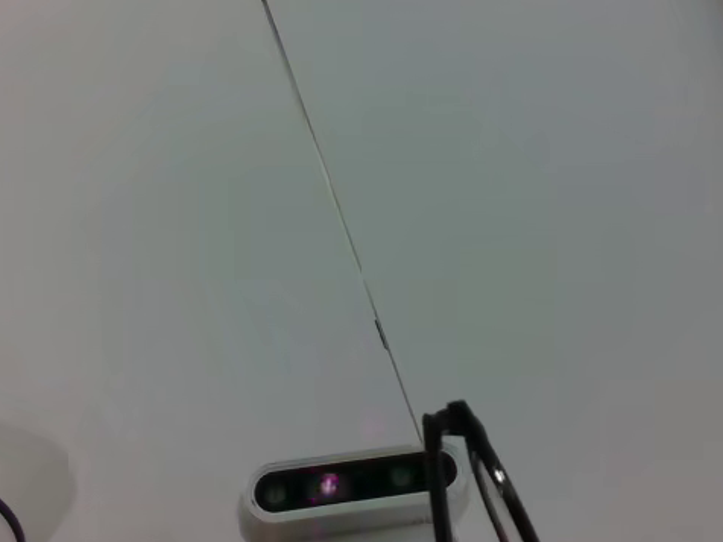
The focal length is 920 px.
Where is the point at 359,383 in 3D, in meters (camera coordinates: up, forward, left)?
(-0.093, 0.765, 0.002)

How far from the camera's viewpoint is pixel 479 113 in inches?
29.86

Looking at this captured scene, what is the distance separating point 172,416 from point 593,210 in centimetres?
38.7

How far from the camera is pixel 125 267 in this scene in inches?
29.83

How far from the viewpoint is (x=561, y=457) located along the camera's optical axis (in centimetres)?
77.3

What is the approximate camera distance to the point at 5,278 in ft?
2.48

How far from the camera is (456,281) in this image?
76.3 cm

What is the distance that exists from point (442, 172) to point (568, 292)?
0.475 ft

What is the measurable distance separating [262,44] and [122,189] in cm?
16.4

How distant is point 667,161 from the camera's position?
75.9cm

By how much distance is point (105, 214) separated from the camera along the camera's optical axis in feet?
2.48

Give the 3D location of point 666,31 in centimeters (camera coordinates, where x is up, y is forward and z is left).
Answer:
(19.7, 75.4, -25.0)

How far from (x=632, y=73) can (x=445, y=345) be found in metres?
0.27

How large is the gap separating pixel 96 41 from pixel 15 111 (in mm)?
86

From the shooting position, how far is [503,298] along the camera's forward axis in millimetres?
764

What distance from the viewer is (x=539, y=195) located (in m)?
0.76

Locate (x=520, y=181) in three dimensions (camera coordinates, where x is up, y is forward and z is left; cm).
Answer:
(7.5, 76.1, -13.2)

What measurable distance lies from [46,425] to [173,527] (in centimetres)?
13.4
